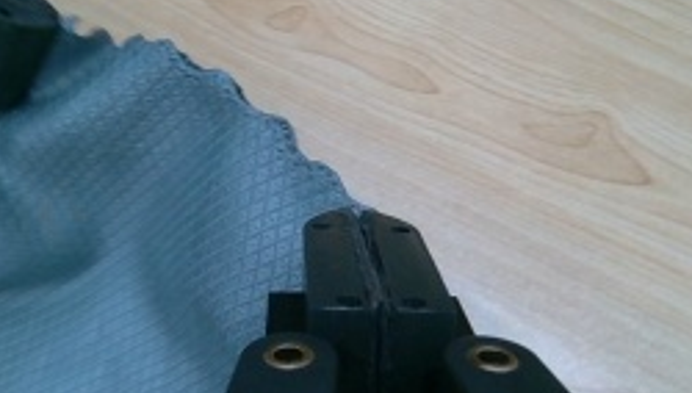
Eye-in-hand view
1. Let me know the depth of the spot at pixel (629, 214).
about 172 millimetres
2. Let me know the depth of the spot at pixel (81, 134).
about 129 millimetres
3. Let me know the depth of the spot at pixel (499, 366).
about 69 millimetres
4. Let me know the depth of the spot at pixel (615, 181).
about 179 millimetres
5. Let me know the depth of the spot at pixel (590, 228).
about 170 millimetres
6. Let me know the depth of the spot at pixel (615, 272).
about 162 millimetres
